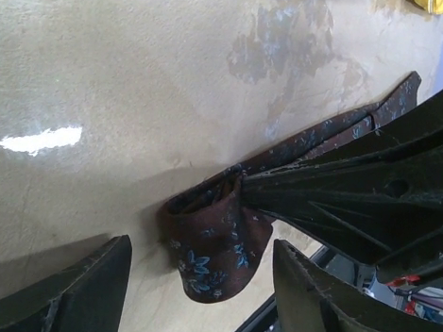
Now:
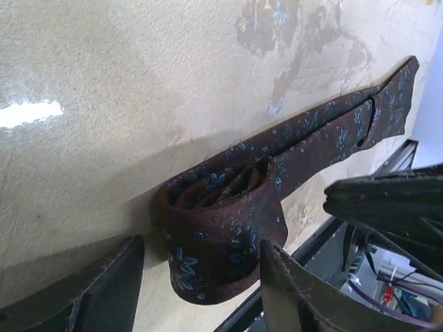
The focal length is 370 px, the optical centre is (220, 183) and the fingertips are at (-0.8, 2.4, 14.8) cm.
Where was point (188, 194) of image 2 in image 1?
[188, 209]
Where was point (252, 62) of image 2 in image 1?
[245, 90]
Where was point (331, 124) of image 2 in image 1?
[328, 142]
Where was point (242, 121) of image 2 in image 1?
[238, 143]
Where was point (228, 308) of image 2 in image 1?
[235, 321]
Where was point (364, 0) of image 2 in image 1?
[355, 24]
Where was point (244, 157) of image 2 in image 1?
[233, 173]
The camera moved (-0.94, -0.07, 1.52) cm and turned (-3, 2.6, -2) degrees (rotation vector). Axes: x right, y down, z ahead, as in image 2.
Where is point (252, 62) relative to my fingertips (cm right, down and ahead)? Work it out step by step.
Match in image 1: (245, 90)
Lens distortion: small
With the camera's turn undone = (245, 90) rotated by (3, -2.6, 2) degrees = (232, 70)
Parallax in x = 232 - 252 = -20 px
Pixels from centre = 232 - 220 = 12 px
Depth = (focal length * move right - pixels from centre * move ahead) / parallax = (370 * (-0.94) - 12 * 1.52) / (-20) = (-347.8 - 18.24) / (-20) = -366.04 / (-20) = 18.3 cm
Right of the camera = (x - centre x) * depth / focal length = (252 - 220) * 18.3 / 370 = 1.6 cm
Down from the camera = (y - centre y) * depth / focal length = (62 - 183) * 18.3 / 370 = -6.0 cm
From the fingertips = (right, down, depth) - fingertips = (1.6, -6.0, 18.3) - (-0.8, 2.4, 14.8) = (2.4, -8.4, 3.5) cm
Between the fingers? no
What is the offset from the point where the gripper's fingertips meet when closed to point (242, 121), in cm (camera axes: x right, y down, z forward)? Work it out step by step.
Match in image 1: (238, 143)
Lens distortion: small
With the camera's turn undone = (238, 143) rotated by (3, -2.6, 2) degrees = (223, 124)
Parallax in x = 223 - 242 = -19 px
Pixels from centre = 223 - 220 = 3 px
Depth = (focal length * move right - pixels from centre * move ahead) / parallax = (370 * (-0.94) - 3 * 1.52) / (-19) = (-347.8 - 4.56) / (-19) = -352.36 / (-19) = 18.5 cm
Right of the camera = (x - centre x) * depth / focal length = (242 - 220) * 18.5 / 370 = 1.1 cm
Down from the camera = (y - centre y) * depth / focal length = (121 - 183) * 18.5 / 370 = -3.1 cm
From the fingertips = (right, down, depth) - fingertips = (1.1, -3.1, 18.5) - (-0.8, 2.4, 14.8) = (1.9, -5.5, 3.7) cm
Between the fingers? no
